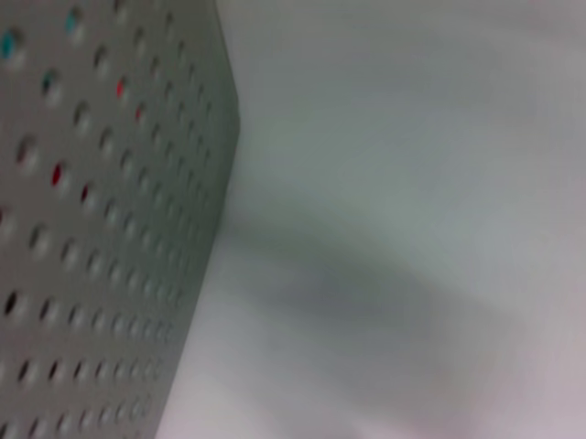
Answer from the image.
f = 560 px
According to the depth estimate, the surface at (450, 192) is 0.201m from the camera.
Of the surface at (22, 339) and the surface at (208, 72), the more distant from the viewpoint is the surface at (208, 72).
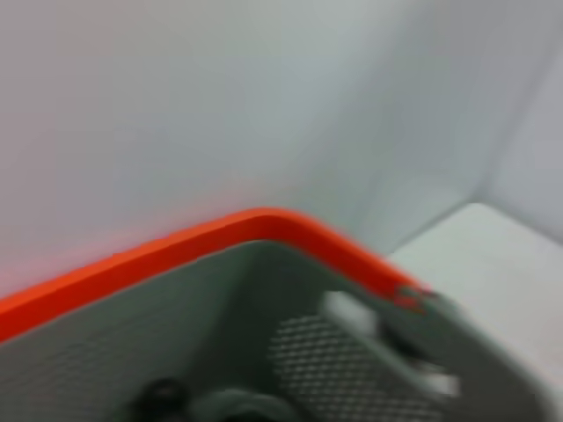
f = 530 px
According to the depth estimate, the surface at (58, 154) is 0.262m from the camera.
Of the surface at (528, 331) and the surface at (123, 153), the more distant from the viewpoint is the surface at (528, 331).
